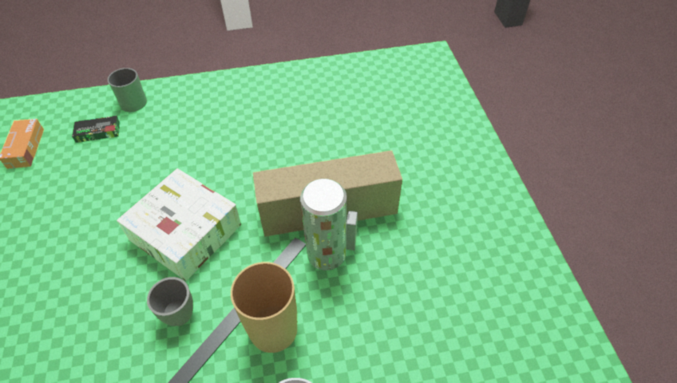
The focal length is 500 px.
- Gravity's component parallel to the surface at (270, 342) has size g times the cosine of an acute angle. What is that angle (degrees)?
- 3 degrees
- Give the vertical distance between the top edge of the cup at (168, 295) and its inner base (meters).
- 0.044 m
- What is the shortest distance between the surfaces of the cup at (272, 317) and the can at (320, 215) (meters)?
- 0.063 m
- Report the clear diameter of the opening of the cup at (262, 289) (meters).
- 0.064 m
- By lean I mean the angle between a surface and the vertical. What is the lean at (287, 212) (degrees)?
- 0 degrees
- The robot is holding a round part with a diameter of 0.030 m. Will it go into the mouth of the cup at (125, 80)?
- yes
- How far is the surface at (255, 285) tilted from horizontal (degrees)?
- 88 degrees
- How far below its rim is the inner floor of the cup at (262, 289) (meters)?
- 0.101 m
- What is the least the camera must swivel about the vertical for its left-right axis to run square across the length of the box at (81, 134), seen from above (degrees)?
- 79 degrees
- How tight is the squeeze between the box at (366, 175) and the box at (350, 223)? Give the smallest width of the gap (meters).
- 0.024 m
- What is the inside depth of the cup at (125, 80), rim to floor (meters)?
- 0.050 m
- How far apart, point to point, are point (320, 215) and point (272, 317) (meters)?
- 0.123 m
